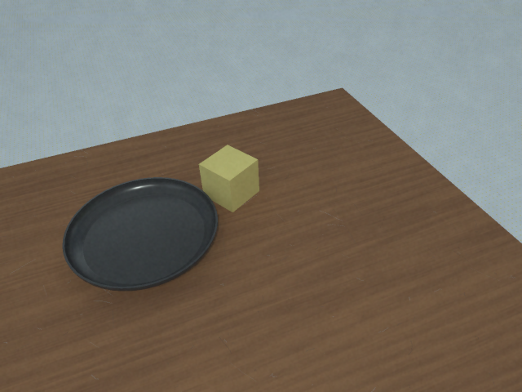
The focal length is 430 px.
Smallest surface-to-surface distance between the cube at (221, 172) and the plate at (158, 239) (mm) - 7 mm
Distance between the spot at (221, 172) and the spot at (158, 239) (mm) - 99 mm
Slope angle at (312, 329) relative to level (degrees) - 0 deg
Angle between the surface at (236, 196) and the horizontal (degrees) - 90 deg
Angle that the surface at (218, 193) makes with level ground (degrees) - 90 deg
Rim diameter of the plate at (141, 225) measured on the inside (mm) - 157 mm
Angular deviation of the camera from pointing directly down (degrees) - 48 deg
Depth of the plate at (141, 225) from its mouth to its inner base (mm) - 15 mm
